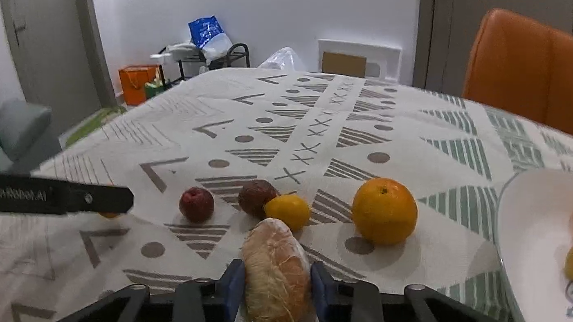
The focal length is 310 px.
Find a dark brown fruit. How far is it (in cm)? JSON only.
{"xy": [256, 196], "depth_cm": 20.0}
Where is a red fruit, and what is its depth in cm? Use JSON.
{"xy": [196, 204], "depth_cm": 20.3}
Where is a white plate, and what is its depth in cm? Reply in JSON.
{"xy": [533, 226], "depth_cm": 16.1}
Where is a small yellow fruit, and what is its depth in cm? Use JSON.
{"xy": [288, 212], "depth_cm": 18.8}
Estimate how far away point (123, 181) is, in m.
0.248
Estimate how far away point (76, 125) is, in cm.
219.4
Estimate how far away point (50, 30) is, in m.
1.645
